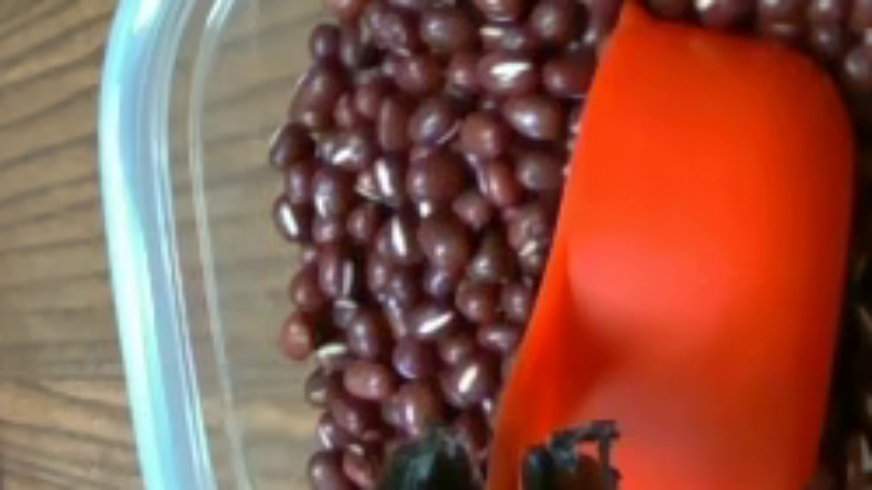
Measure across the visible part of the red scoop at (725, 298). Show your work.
Real size ≈ 3.2 cm
Endpoints: (550, 254), (835, 327)
Size in pixels = √((835 - 550)² + (327 - 254)²) = 294 px
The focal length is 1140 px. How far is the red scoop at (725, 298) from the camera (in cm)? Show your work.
Distance from the camera = focal length × real size / size in pixels = 1140 × 3.2 / 294 = 12.4 cm
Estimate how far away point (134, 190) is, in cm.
15.1
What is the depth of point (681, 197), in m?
0.117
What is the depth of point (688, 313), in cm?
11.5
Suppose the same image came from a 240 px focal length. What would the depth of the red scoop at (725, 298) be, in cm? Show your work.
Distance from the camera = focal length × real size / size in pixels = 240 × 3.2 / 294 = 2.6 cm
